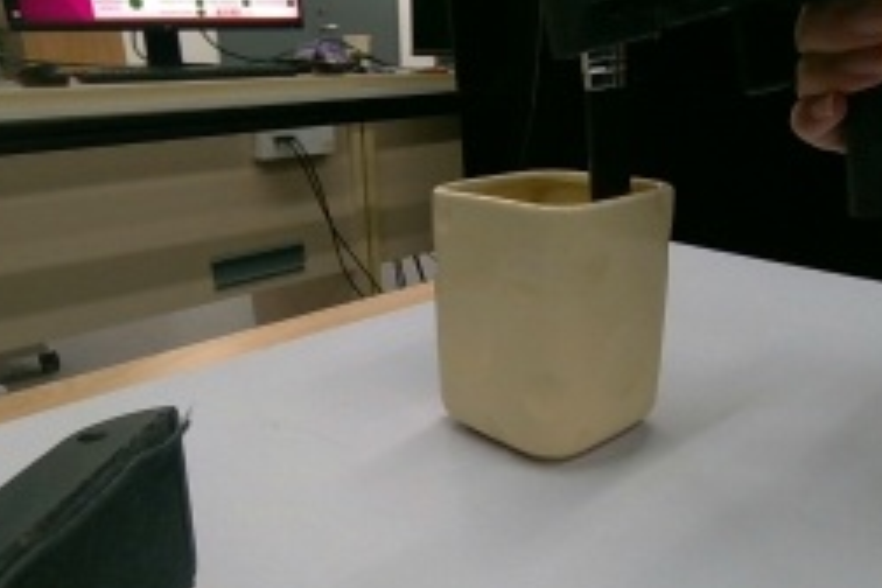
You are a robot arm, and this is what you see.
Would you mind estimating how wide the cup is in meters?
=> 0.096
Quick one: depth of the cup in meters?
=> 0.285
